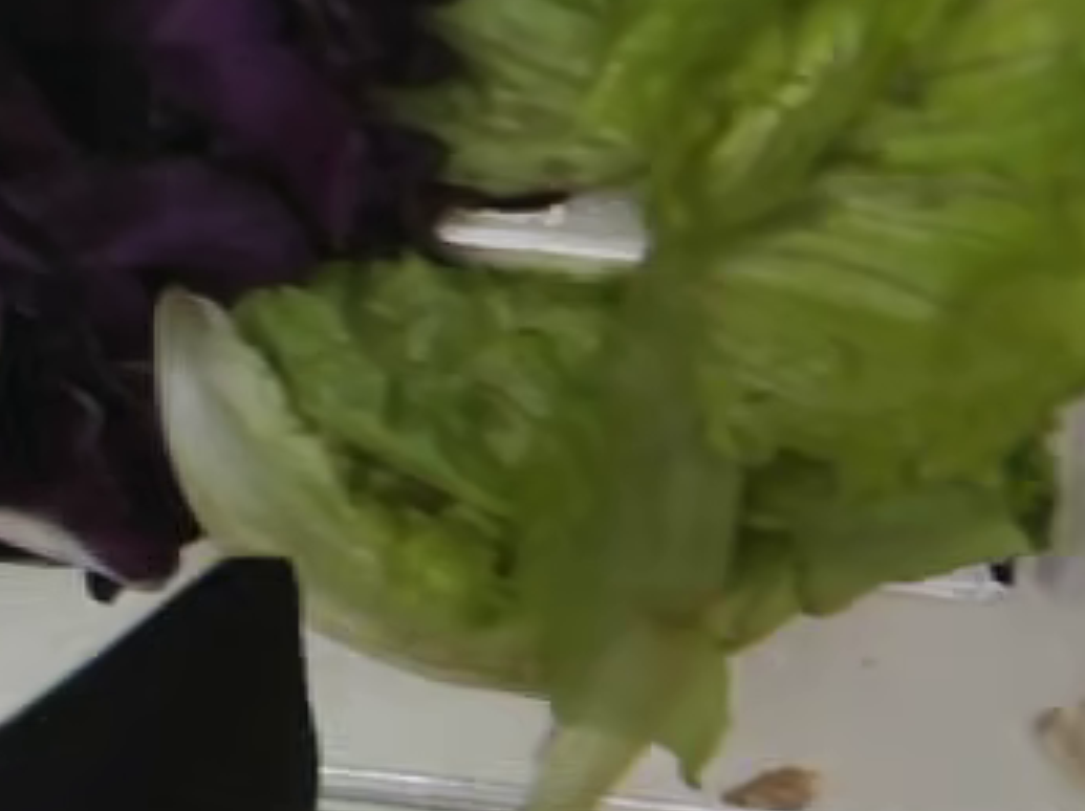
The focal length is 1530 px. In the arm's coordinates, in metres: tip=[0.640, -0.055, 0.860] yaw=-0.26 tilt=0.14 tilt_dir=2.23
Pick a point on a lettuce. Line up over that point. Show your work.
Lettuce: at (784, 152)
Where the gripper would land: (806, 432)
Gap right in the image ≈ -0.004 m
Gap up in the image ≈ 0.029 m
Image right, in the arm's axes = (cos(yaw), sin(yaw)) = (cos(-0.26), sin(-0.26)) = (0.966, -0.257)
Image up, in the arm's axes = (-sin(yaw), cos(yaw)) = (0.257, 0.966)
Move = gap right * image right + gap up * image up = -0.004 * (0.966, -0.257) + 0.029 * (0.257, 0.966) = (0.004, 0.029) m
Goal = tip + move = (0.640, -0.055) + (0.004, 0.029) = (0.644, -0.026) m
Distance to move = sqrt(0.004^2 + 0.029^2) = 0.029 m
Already lined up (within 0.02 m)? 0.029 >= 0.02, so no
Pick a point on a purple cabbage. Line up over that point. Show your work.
Purple cabbage: at (33, 23)
Where the gripper would land: (806, 432)
Gap right in the image ≈ -0.083 m
Gap up in the image ≈ 0.042 m
Image right, in the arm's axes = (cos(yaw), sin(yaw)) = (cos(-0.26), sin(-0.26)) = (0.966, -0.257)
Image up, in the arm's axes = (-sin(yaw), cos(yaw)) = (0.257, 0.966)
Move = gap right * image right + gap up * image up = -0.083 * (0.966, -0.257) + 0.042 * (0.257, 0.966) = (-0.069, 0.062) m
Goal = tip + move = (0.640, -0.055) + (-0.069, 0.062) = (0.571, 0.007) m
Distance to move = sqrt((-0.069)^2 + 0.062^2) = 0.093 m
Already lined up (within 0.02 m)? 0.093 >= 0.02, so no
